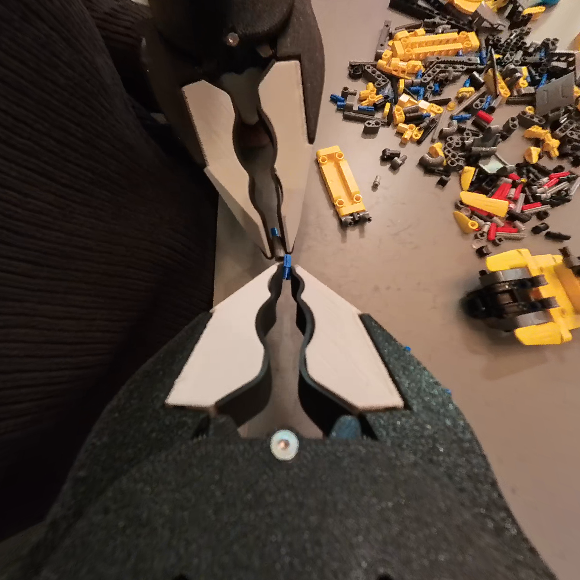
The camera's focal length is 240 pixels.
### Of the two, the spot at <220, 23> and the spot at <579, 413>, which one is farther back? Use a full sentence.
Between the spot at <579, 413> and the spot at <220, 23>, the one that lies farther from the camera is the spot at <579, 413>.

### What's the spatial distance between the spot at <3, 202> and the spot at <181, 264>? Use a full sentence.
The estimated distance from the spot at <181, 264> to the spot at <3, 202> is 8.7 centimetres.

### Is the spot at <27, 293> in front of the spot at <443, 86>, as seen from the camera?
Yes.

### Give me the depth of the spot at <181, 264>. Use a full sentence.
In this image, the depth of the spot at <181, 264> is roughly 17.5 centimetres.

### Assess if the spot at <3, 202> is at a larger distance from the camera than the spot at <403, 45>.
No.

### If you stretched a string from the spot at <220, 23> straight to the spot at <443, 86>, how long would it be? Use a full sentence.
Taking depth into account, the spot at <220, 23> and the spot at <443, 86> are 24.4 centimetres apart.

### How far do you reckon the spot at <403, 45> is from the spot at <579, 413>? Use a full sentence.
Taking depth into account, the spot at <403, 45> and the spot at <579, 413> are 37.4 centimetres apart.

